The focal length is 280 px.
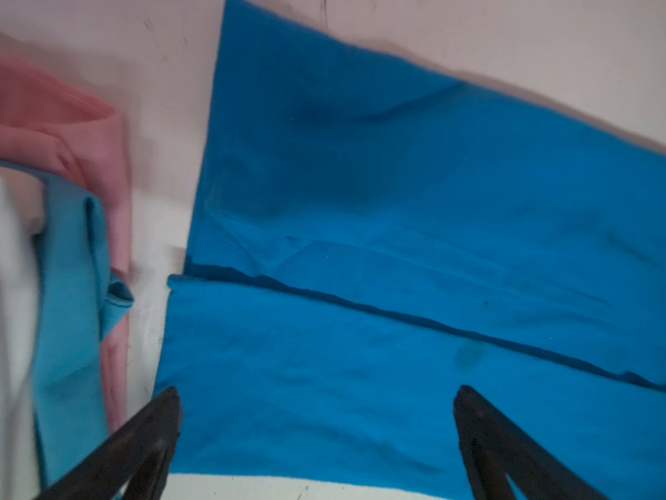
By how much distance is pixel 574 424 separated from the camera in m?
0.204

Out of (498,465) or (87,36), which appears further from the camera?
(87,36)

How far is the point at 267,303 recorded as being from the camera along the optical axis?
0.159 metres

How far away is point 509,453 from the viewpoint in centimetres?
6.9

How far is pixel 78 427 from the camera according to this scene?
134mm

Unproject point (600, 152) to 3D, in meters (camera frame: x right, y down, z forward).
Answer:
(0.148, -0.051, 0.163)

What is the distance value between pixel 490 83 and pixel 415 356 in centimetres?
15.3

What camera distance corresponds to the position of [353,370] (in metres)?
0.177

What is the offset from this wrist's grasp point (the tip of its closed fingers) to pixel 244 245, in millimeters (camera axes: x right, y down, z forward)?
(-41, -52, 53)

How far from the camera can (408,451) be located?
0.194 meters

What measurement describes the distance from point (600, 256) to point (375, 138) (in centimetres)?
15.2

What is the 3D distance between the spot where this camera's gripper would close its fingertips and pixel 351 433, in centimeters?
11.3

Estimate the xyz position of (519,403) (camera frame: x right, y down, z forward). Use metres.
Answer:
(0.123, 0.095, 0.194)

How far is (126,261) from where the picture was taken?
0.145m

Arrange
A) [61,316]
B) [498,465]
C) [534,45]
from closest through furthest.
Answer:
[498,465] < [61,316] < [534,45]

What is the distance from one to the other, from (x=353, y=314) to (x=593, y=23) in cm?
19.6

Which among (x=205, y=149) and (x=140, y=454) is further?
(x=205, y=149)

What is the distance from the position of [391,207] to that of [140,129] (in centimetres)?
13.6

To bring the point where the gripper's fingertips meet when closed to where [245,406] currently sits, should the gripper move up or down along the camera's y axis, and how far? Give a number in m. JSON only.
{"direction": "down", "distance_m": 0.041}

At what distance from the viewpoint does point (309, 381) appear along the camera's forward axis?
0.175 metres

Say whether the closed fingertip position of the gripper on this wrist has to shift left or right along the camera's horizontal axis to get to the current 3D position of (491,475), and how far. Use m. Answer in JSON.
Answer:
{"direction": "right", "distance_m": 0.050}

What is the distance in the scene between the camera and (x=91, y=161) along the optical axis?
122 mm

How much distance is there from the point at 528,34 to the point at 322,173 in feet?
0.425

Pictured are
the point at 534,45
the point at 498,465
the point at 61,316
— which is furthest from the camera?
the point at 534,45

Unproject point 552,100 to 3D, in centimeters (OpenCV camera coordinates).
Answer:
(12.2, -7.8, 16.2)

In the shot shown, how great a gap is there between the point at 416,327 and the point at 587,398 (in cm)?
13.1
